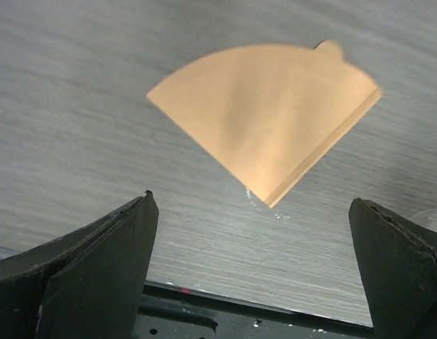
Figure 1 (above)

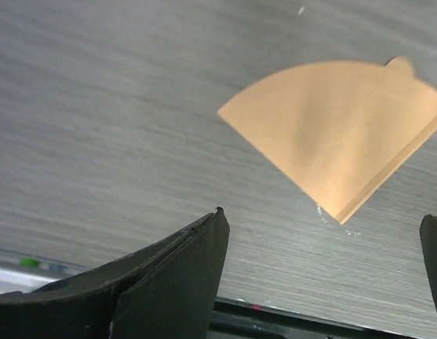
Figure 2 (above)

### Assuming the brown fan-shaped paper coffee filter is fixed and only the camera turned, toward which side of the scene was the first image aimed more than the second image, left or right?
Right.

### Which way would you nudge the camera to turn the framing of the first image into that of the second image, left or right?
Left.

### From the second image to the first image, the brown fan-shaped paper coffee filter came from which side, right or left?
Right.

